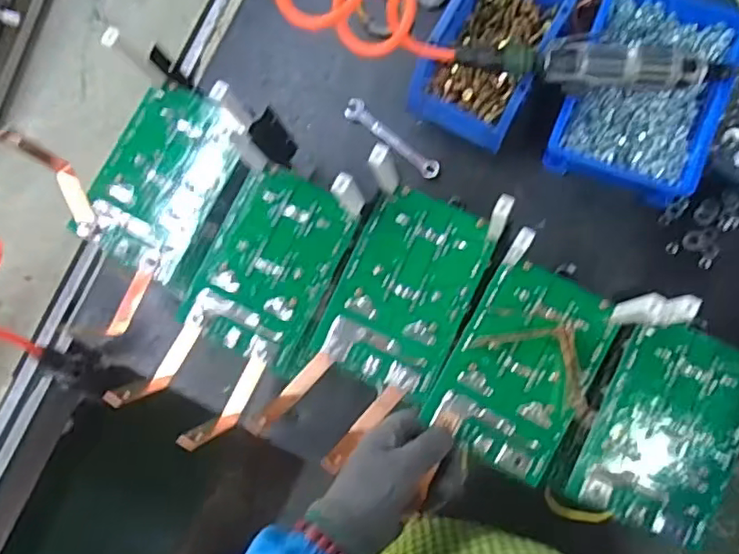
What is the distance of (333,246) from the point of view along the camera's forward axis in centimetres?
52.2

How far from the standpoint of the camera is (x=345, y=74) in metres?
0.68

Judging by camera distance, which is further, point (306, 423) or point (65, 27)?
point (65, 27)

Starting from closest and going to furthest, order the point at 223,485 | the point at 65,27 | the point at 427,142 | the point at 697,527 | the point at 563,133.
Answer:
1. the point at 697,527
2. the point at 563,133
3. the point at 427,142
4. the point at 65,27
5. the point at 223,485

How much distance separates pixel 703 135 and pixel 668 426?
0.29m

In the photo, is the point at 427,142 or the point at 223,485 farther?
the point at 223,485

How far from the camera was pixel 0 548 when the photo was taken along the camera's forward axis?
0.73 metres

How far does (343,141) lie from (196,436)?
363mm

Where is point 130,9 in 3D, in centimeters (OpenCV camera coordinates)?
(-29.2, -32.8, 73.9)

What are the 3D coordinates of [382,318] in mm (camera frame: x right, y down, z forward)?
(12, 36, 508)

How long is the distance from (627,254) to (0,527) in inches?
31.48

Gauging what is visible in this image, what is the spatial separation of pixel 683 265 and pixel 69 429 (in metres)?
1.31

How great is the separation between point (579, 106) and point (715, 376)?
11.64 inches

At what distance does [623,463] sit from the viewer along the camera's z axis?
467 millimetres

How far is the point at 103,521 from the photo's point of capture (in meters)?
1.38

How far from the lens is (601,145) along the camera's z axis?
0.60m

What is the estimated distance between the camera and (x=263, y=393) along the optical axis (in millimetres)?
516

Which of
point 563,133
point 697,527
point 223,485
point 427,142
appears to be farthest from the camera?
point 223,485

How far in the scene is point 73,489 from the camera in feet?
4.51

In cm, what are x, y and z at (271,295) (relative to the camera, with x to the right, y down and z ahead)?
(-8.6, 1.7, 52.2)

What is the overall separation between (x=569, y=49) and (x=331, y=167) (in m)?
0.27

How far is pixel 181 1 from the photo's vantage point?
2.410 ft

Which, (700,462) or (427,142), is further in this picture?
(427,142)
